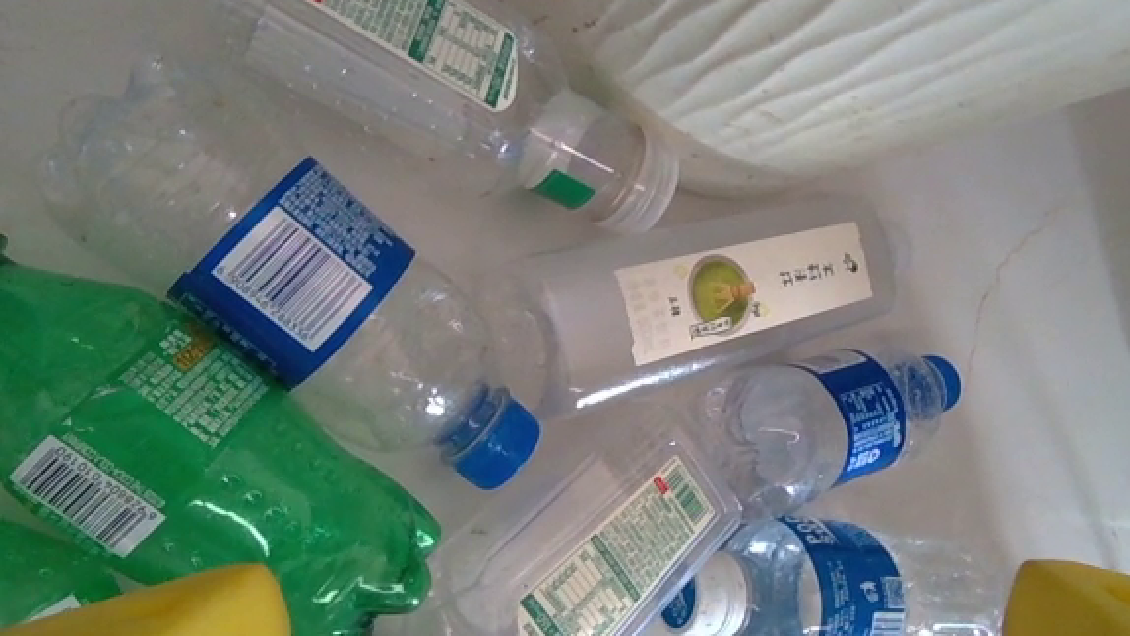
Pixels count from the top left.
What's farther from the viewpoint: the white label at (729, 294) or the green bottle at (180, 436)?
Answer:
I'd go with the white label.
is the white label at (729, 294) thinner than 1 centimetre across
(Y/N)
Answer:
N
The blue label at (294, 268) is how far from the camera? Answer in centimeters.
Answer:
About 20.5 centimetres.
